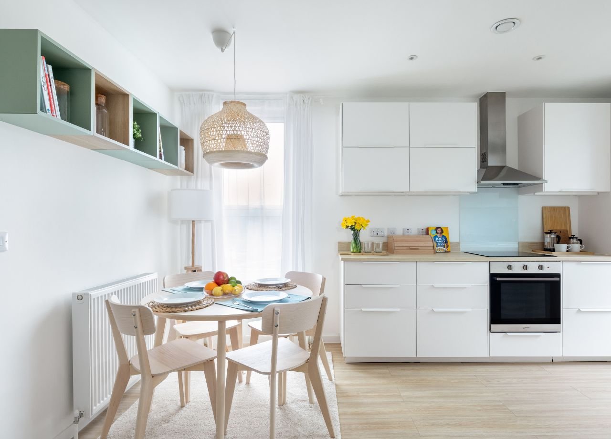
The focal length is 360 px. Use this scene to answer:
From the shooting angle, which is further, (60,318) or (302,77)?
(302,77)

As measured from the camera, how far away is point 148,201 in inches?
122

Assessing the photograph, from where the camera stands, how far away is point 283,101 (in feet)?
12.2

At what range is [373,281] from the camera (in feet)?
10.4

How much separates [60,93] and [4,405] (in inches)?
58.2

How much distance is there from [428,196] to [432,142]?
2.01ft

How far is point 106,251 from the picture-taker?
2465 mm

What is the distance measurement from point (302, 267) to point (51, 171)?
229 centimetres

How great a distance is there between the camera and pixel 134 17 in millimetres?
2330

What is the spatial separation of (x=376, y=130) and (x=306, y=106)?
811 millimetres

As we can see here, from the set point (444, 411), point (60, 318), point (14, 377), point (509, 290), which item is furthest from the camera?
point (509, 290)

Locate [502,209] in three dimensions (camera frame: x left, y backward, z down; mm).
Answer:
(-2038, -3742, -101)

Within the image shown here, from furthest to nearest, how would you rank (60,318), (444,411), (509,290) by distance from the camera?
(509,290), (444,411), (60,318)

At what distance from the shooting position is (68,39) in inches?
81.7

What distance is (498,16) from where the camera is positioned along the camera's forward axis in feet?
7.63

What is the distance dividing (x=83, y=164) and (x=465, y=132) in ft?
10.2

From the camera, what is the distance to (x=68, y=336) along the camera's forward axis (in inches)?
82.1

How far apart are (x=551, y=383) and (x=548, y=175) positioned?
1.82 meters

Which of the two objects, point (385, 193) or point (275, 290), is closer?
point (275, 290)

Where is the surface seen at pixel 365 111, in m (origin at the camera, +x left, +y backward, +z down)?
(-0.56, -3.36, -1.01)

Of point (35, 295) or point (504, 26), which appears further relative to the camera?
point (504, 26)

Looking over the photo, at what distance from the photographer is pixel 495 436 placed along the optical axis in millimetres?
2113

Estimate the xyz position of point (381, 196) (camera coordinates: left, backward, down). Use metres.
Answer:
(-0.79, -3.76, -0.24)
